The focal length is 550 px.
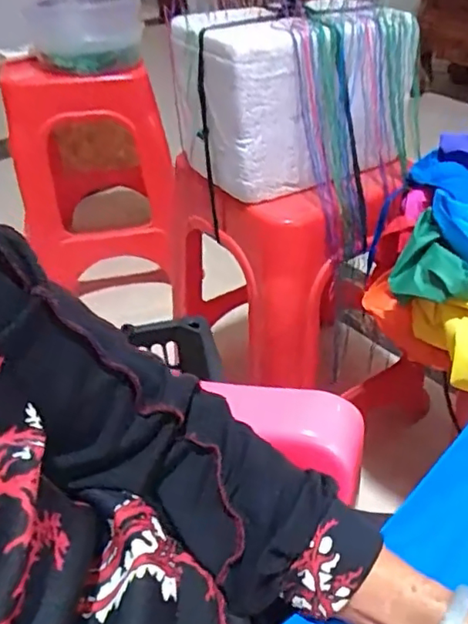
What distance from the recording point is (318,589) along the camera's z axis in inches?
12.18

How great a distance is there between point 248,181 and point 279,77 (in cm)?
12.0

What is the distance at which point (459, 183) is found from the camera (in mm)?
623

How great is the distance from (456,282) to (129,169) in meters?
1.204

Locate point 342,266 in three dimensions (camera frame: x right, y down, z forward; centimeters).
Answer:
(15.5, -6.2, 77.6)

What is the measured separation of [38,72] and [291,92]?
721 mm

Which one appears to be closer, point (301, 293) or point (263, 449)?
point (263, 449)

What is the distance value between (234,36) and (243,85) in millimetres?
47

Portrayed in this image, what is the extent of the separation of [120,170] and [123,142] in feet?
0.245

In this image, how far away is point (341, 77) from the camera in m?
0.666

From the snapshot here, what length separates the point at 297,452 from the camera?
376mm

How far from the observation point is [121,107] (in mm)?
1220

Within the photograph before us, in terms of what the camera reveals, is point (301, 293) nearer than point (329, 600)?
No

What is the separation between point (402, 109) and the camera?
750mm

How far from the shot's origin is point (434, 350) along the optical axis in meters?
0.632

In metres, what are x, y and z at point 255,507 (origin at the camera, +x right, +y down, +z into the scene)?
(0.013, 0.117, 0.323)

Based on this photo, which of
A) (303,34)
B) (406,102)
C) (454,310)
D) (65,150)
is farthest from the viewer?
(65,150)

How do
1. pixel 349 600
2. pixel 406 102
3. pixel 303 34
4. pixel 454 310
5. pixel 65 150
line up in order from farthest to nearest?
pixel 65 150
pixel 406 102
pixel 303 34
pixel 454 310
pixel 349 600

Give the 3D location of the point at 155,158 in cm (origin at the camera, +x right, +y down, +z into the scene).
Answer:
(-16.4, -33.1, 130.3)

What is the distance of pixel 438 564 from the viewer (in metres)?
0.349

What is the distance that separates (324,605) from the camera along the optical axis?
310 millimetres

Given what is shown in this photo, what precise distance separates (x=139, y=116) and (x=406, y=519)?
1083 millimetres

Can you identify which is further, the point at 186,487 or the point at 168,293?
the point at 168,293
